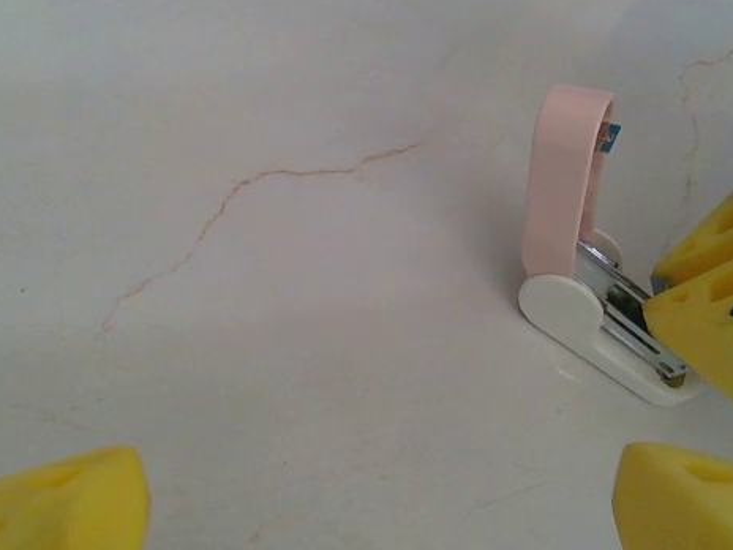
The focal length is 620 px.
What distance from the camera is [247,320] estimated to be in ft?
0.576

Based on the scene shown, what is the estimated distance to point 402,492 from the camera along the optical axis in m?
0.164

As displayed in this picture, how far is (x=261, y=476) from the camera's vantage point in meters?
0.156

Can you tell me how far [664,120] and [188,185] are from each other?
8.49 inches

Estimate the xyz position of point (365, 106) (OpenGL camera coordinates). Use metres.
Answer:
(0.000, 0.063, -0.231)

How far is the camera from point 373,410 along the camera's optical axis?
172mm

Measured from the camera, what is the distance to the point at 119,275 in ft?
0.563

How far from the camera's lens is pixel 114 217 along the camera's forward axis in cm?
18.0

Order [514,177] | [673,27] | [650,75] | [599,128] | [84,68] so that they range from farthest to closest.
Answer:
[673,27] > [650,75] > [514,177] > [84,68] > [599,128]

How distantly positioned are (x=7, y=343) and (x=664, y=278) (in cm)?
18.3

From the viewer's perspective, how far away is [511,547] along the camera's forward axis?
164 millimetres

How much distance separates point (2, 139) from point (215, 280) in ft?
0.254

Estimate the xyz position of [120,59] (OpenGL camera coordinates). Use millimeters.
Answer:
(-85, 74, -210)

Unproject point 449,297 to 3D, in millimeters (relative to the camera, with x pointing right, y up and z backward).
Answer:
(26, -7, -198)

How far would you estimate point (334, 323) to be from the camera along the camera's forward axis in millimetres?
183

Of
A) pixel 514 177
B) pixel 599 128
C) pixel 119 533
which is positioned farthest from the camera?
pixel 514 177

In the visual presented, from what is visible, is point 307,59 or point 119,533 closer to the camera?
point 119,533

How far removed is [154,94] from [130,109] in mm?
11

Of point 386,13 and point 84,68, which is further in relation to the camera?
point 386,13

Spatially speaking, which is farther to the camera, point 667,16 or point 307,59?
point 667,16

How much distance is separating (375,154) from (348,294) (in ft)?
0.193

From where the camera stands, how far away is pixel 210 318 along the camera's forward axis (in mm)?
173

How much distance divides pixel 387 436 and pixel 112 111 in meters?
0.134
